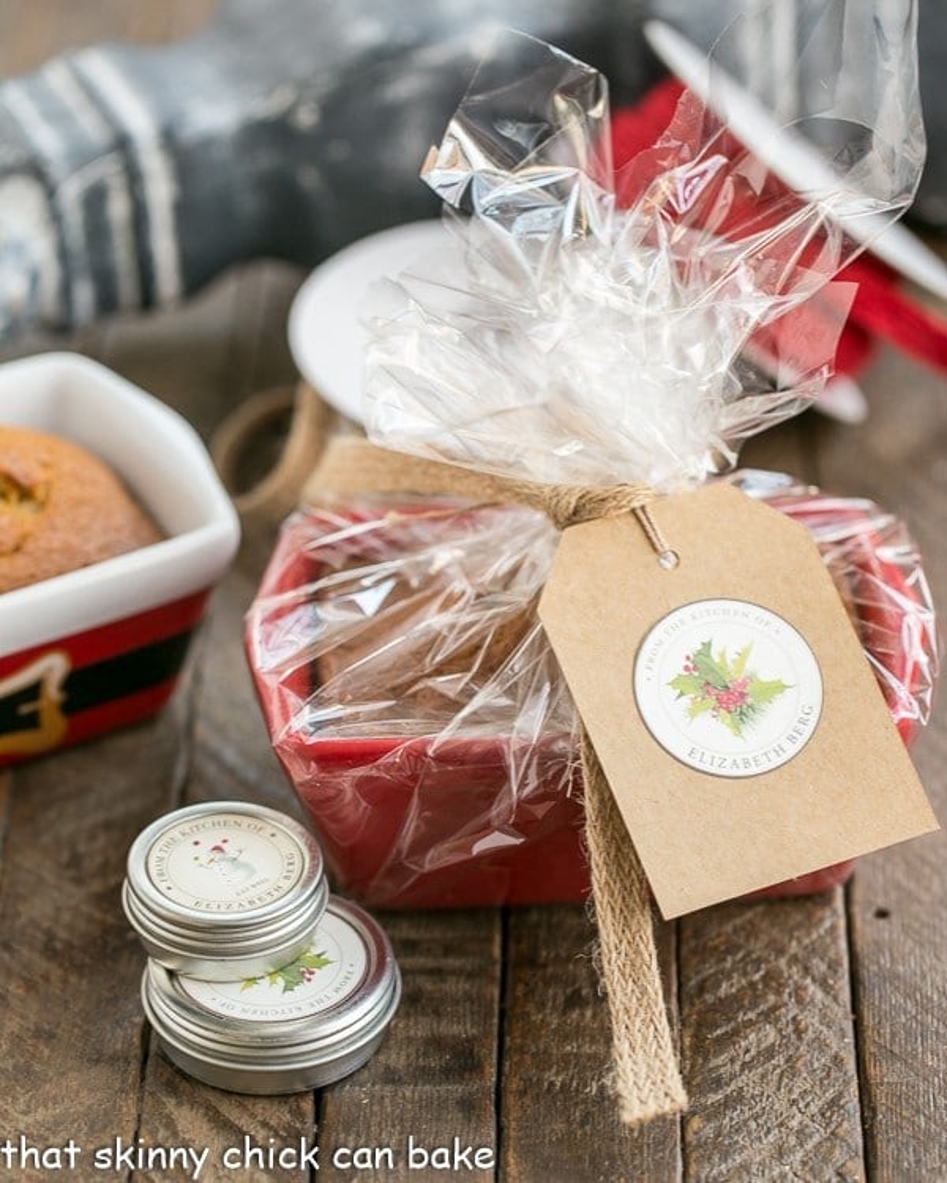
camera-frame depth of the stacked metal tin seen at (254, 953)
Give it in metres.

0.573 m, roughly.

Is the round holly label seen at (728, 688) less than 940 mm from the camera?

Yep.

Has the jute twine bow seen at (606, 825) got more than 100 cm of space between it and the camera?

Nope.

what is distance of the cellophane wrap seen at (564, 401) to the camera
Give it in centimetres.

Maybe 59.3 cm.

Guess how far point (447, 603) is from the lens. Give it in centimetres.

Looks like 62.5 cm.

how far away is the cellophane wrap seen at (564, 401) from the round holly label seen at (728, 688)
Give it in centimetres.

About 7.9 cm apart.

